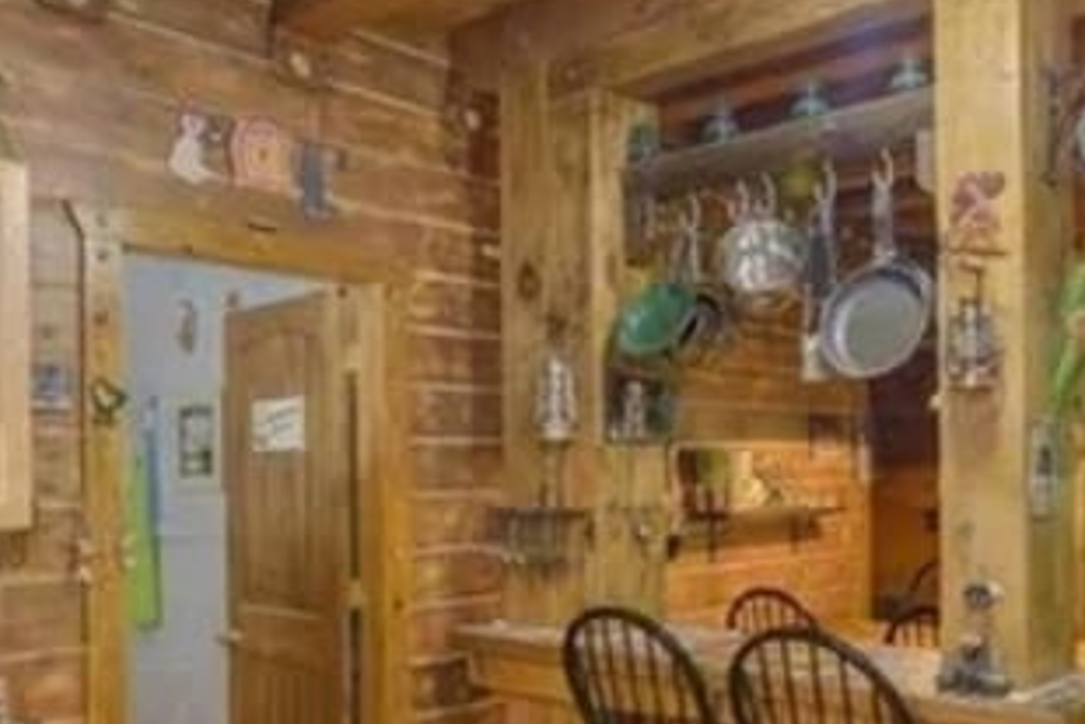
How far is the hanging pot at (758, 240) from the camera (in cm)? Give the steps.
Opposite edges: (762, 175), (762, 305)
True size ≈ 35.1 cm
Apparent size = 305 - 175 = 130 px
Focal length ≈ 1110 px
Depth = focal length * true size / apparent size = 1110 * 35.1 / 130 = 299.7 cm
